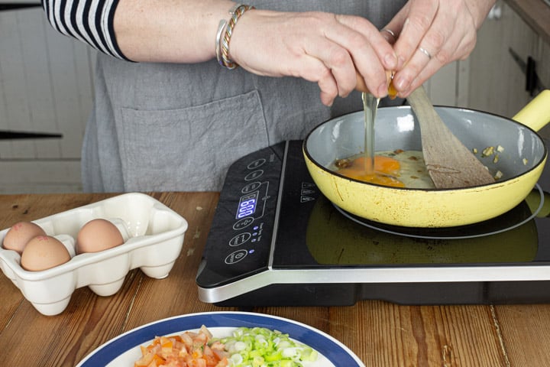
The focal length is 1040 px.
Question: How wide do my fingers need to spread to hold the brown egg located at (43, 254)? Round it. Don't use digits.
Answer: four centimetres

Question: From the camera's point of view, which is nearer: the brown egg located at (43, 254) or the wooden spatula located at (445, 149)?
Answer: the brown egg

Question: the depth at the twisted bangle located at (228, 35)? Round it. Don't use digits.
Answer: one hundred twelve centimetres

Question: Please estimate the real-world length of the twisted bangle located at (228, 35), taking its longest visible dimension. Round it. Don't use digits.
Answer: seven centimetres

